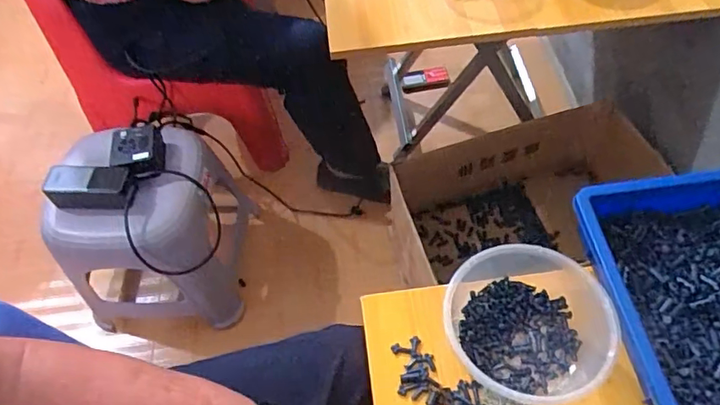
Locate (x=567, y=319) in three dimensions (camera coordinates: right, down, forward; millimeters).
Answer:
(198, 112, 511)

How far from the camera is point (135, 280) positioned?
3.379ft

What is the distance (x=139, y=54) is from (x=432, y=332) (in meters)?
0.81

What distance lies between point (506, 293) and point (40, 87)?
153.4cm

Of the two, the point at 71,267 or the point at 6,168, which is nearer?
the point at 71,267

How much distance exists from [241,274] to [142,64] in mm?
476

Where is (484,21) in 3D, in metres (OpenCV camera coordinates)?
(0.194, -0.281, 0.829)

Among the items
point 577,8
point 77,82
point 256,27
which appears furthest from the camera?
point 77,82

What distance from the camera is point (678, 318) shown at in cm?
49.8

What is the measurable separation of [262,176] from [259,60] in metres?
0.33

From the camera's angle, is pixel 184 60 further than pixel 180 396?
Yes

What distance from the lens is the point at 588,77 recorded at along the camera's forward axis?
158.3 centimetres

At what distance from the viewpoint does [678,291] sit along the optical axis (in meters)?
0.52

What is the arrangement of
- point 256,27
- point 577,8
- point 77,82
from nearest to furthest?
point 577,8
point 256,27
point 77,82

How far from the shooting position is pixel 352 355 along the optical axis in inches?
20.53

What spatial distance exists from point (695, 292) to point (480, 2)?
1.795ft

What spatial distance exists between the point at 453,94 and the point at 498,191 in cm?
24.2

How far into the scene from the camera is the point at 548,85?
164.8 centimetres

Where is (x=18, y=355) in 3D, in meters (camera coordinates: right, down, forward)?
(-0.224, 0.100, 0.349)

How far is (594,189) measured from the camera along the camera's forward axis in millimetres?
540

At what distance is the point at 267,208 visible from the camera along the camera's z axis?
1.25 meters

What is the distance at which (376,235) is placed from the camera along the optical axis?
1161 millimetres

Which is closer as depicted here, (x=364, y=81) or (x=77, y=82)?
(x=77, y=82)
